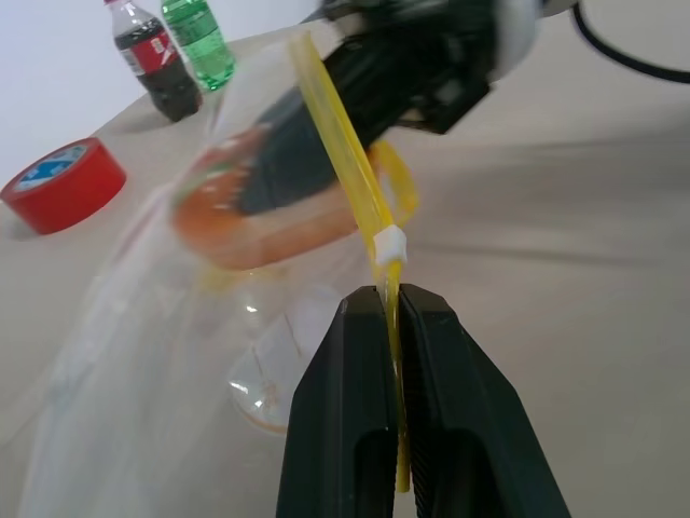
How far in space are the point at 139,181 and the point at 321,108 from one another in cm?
40.0

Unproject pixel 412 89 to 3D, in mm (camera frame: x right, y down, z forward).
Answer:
(25, -65, 159)

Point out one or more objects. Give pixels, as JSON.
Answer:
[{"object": "small oval orange snack", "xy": [264, 221]}]

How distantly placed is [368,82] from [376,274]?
90 millimetres

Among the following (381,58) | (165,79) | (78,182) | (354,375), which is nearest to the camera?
(354,375)

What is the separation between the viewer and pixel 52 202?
1.331 feet

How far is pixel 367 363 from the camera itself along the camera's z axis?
0.219 feet

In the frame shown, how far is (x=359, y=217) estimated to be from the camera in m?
0.100

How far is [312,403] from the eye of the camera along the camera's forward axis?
0.208 ft

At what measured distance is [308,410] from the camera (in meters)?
0.063

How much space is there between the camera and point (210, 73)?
0.549 metres

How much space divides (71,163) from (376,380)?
18.12 inches

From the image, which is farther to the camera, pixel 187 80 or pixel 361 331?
pixel 187 80

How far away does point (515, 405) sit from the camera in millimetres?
63

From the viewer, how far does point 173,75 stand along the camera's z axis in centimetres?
52.0

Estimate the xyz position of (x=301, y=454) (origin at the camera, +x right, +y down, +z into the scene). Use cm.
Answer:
(-0.6, 2.7, 5.9)

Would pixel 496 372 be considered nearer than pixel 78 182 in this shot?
Yes

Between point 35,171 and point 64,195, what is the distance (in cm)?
7.3
